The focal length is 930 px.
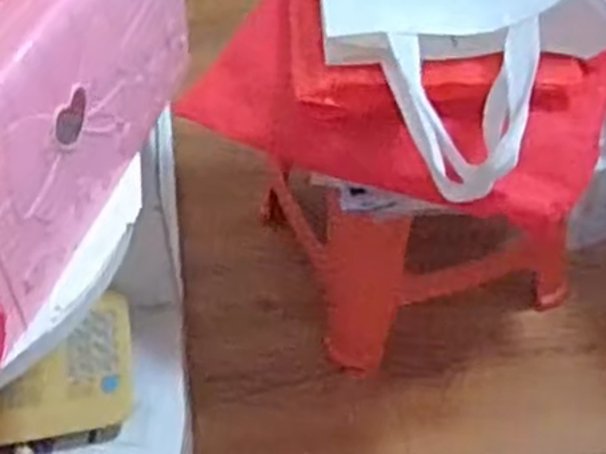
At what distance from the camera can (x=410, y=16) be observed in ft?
2.295

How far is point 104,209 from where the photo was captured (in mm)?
614

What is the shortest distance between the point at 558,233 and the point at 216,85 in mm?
438

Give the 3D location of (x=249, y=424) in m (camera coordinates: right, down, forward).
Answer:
(-0.054, 0.200, 0.945)

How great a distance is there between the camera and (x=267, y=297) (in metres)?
1.071

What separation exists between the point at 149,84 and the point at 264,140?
15.8 cm

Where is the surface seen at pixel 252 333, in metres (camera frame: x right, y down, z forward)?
(-0.056, 0.118, 1.027)

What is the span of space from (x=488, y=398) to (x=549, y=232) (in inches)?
7.41

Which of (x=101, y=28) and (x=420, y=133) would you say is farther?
(x=420, y=133)

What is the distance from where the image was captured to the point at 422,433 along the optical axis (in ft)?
3.148

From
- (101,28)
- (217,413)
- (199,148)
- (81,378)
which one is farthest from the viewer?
(199,148)

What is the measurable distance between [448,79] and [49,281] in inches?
13.21

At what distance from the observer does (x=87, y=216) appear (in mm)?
592

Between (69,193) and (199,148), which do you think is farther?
(199,148)

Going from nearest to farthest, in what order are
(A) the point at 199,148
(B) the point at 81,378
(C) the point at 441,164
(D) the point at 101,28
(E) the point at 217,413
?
(D) the point at 101,28, (C) the point at 441,164, (B) the point at 81,378, (E) the point at 217,413, (A) the point at 199,148

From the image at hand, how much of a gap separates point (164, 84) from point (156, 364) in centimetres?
32.6

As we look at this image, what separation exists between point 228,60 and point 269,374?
371 mm

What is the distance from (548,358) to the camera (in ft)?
3.344

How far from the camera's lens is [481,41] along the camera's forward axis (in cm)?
70.8

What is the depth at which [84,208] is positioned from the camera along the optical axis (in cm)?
58.7

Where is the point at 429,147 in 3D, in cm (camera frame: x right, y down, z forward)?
(8.7, -5.5, 64.4)

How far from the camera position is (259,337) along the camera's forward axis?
1025 millimetres

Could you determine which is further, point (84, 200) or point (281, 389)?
point (281, 389)
